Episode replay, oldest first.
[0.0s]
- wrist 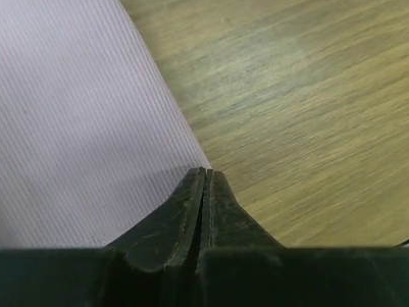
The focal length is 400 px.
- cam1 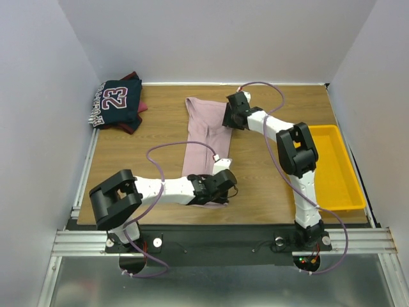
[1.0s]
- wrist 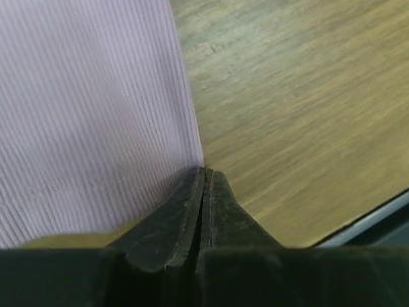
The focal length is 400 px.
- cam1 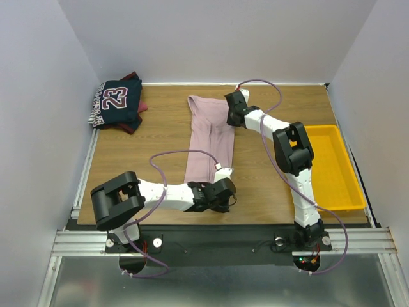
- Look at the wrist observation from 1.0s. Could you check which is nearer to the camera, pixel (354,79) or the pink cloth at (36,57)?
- the pink cloth at (36,57)
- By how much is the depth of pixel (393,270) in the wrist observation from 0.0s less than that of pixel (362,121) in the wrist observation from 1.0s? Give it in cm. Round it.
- 14 centimetres
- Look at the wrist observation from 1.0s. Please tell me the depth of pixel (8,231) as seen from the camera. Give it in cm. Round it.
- 14 centimetres
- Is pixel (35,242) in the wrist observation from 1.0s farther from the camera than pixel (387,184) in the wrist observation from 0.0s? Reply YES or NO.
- NO
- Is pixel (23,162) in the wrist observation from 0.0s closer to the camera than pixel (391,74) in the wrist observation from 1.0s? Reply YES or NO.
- YES
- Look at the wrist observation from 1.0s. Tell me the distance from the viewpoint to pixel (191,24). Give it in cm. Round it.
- 13 centimetres
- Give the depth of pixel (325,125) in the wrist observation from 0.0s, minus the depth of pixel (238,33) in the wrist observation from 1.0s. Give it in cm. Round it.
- 4 centimetres
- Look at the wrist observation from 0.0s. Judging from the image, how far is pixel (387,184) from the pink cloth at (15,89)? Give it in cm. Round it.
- 18 centimetres
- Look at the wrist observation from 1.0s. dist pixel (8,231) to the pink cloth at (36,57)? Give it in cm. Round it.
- 6 centimetres
